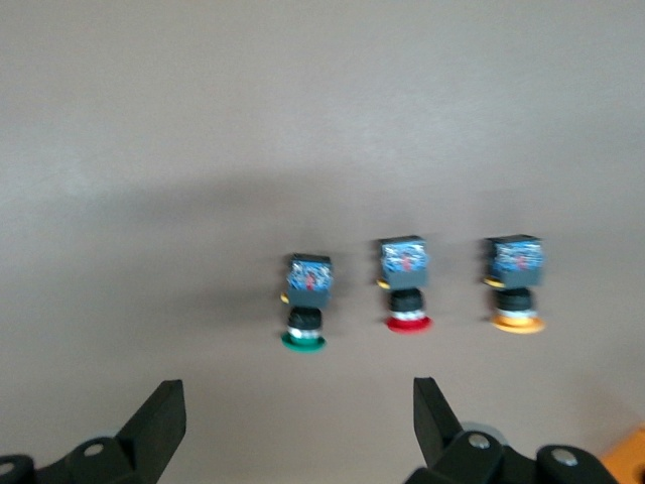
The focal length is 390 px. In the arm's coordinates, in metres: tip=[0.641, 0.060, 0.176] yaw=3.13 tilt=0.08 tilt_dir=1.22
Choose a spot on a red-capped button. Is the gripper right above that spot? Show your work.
Red-capped button: pixel (405, 284)
Spot straight below the gripper: (314, 283)
Offset right in the picture ≈ 0.072 m
Offset up in the picture ≈ -0.001 m
Picture right, in the arm's axes = (cos(yaw), sin(yaw)) = (cos(3.13), sin(3.13)) = (-1.000, 0.012)
Picture up, in the arm's axes = (-sin(yaw), cos(yaw)) = (-0.012, -1.000)
Move = offset right × picture right + offset up × picture up = 0.072 × (-1.000, 0.012) + (-0.001) × (-0.012, -1.000) = (-0.072, 0.002) m
New position = tip + move = (0.641, 0.060) + (-0.072, 0.002) = (0.569, 0.062) m
Length of the move = √((-0.072)² + 0.002²) = 0.072 m
Lined up (within 0.02 m)? 0.072 ≥ 0.02, so no
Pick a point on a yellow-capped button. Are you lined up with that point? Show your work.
Yellow-capped button: pixel (516, 284)
Spot straight below the gripper: (314, 283)
Offset right in the picture ≈ 0.161 m
Offset up in the picture ≈ -0.003 m
Picture right, in the arm's axes = (cos(yaw), sin(yaw)) = (cos(3.13), sin(3.13)) = (-1.000, 0.012)
Picture up, in the arm's axes = (-sin(yaw), cos(yaw)) = (-0.012, -1.000)
Move = offset right × picture right + offset up × picture up = 0.161 × (-1.000, 0.012) + (-0.003) × (-0.012, -1.000) = (-0.161, 0.005) m
New position = tip + move = (0.641, 0.060) + (-0.161, 0.005) = (0.480, 0.065) m
Length of the move = √((-0.161)² + 0.005²) = 0.161 m
Lined up (within 0.02 m)? 0.161 ≥ 0.02, so no
